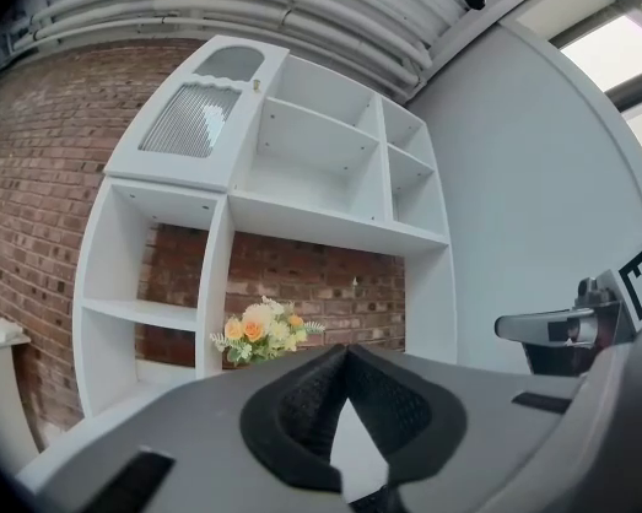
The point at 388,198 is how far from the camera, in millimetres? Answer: Maybe 472 mm.
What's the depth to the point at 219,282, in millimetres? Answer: 389 mm from the camera.
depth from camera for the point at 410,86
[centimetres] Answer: I'd estimate 90.0 cm.
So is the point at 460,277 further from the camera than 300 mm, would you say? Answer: yes
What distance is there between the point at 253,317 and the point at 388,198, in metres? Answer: The distance is about 0.437 m.
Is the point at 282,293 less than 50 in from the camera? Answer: yes
